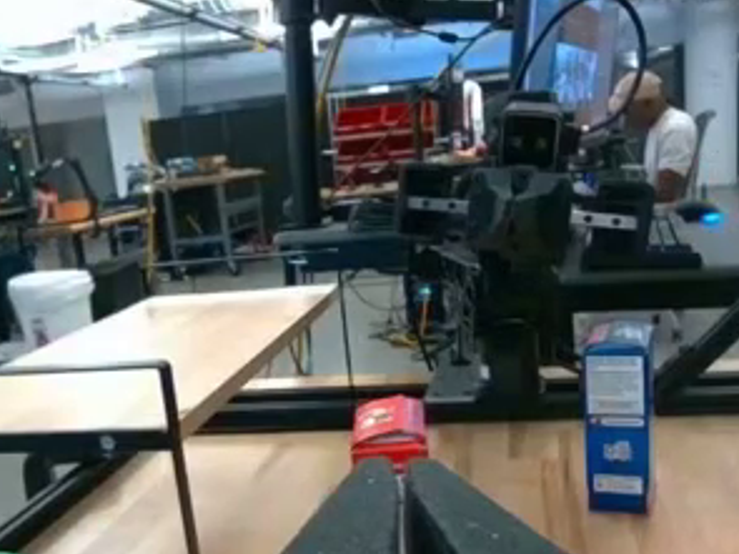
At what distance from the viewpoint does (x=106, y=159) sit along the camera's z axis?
5273 mm

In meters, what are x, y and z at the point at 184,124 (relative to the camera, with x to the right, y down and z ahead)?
(-1.166, -0.946, 5.116)

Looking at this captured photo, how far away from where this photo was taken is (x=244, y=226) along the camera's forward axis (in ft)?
17.163

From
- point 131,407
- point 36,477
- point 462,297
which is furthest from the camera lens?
point 462,297

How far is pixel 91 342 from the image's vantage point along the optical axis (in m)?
0.623

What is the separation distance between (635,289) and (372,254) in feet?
1.247

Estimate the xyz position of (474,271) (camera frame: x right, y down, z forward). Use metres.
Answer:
(0.096, -0.003, 0.763)

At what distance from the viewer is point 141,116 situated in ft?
17.286

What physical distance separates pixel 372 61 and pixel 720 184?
7.739ft

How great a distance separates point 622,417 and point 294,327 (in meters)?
0.244

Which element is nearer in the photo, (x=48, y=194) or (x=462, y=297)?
(x=462, y=297)

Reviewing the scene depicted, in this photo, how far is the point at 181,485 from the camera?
393mm

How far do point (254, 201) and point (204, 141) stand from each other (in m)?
0.492

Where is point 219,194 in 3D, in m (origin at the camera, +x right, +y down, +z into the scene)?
(-0.942, -0.505, 5.068)

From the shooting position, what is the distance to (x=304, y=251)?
129.7 cm

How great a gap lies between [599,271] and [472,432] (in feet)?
1.578

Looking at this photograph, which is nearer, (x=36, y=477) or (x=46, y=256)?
(x=36, y=477)

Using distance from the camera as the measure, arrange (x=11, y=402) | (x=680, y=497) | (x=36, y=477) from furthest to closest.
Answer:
1. (x=36, y=477)
2. (x=680, y=497)
3. (x=11, y=402)

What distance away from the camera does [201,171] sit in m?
5.064

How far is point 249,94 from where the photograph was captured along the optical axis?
5220mm

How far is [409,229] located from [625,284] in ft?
1.957

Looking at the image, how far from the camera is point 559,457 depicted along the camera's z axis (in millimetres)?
680

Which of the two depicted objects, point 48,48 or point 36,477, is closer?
point 36,477
